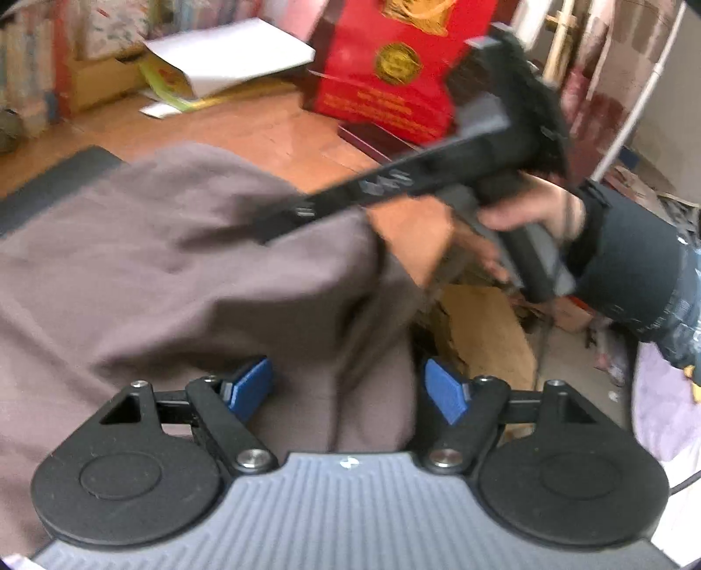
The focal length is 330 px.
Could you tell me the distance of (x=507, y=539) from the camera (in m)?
0.03

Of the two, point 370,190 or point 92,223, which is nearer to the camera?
point 370,190

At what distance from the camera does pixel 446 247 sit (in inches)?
12.19

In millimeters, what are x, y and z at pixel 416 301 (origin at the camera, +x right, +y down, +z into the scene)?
(40, 10, 202)

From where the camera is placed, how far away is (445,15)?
338 millimetres

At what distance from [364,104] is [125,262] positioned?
16.55 inches

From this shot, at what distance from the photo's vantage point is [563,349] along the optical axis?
115.9 cm

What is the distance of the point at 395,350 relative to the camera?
194 mm

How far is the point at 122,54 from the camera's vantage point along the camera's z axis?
34.4cm

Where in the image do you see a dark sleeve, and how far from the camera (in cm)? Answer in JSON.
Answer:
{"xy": [630, 272], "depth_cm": 18.9}

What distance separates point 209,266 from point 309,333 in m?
0.08

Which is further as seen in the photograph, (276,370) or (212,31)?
(212,31)

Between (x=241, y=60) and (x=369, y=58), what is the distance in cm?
23.4

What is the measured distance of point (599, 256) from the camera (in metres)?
0.20

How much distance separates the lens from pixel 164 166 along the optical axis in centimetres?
21.5

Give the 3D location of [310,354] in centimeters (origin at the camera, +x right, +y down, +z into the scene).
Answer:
(-2.2, 3.6, 16.7)

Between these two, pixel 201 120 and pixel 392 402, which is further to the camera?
pixel 201 120

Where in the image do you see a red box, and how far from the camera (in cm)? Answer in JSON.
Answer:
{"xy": [394, 69], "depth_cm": 41.5}

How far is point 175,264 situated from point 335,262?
10.2 cm
